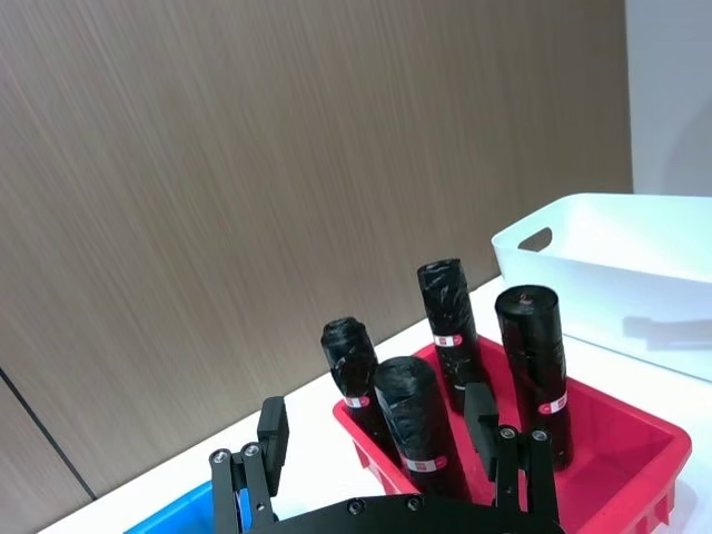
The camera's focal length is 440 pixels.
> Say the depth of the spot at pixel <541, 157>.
approx. 0.712 m
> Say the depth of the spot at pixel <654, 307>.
approx. 0.410 m
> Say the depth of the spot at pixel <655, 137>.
approx. 0.764 m
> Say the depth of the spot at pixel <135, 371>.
approx. 0.493 m
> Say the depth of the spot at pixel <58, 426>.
approx. 0.466 m
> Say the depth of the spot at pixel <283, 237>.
approx. 0.547 m
